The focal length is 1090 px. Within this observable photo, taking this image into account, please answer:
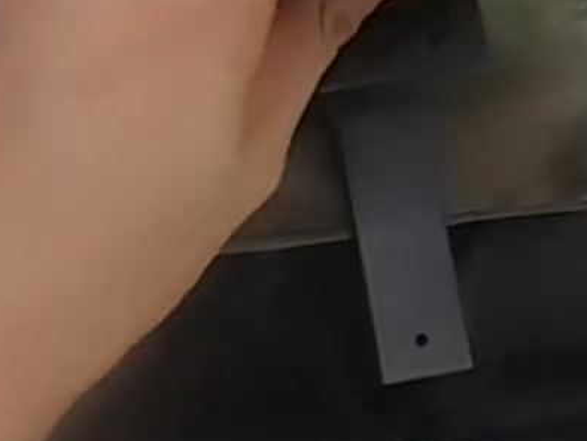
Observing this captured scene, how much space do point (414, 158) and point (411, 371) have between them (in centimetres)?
6.4

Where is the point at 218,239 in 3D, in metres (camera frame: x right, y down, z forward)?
(-0.016, 0.004, 0.225)

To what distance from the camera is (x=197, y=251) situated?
0.734ft

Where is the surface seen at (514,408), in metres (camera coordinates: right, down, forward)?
(0.095, 0.081, 0.481)

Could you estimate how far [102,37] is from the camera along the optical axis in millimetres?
195

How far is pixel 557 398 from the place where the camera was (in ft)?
1.595

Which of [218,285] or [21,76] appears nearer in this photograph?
[21,76]

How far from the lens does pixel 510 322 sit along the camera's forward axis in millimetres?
473

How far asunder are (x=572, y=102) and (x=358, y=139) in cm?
7.0

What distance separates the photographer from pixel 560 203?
34.9cm

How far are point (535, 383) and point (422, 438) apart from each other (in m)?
0.055

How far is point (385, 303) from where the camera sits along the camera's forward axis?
1.083 feet

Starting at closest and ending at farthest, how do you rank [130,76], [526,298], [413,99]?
1. [130,76]
2. [413,99]
3. [526,298]

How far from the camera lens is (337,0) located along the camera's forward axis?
0.778 ft

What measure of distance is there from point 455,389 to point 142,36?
1.022 feet

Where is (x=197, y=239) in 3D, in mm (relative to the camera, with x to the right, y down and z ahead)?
(-20, 4, 220)

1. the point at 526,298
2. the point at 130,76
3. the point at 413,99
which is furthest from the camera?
the point at 526,298

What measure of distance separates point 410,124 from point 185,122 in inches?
5.44

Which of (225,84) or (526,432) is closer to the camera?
(225,84)

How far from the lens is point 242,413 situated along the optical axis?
19.00 inches

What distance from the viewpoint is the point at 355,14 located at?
24.3 centimetres

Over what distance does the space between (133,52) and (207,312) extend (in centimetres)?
29.5
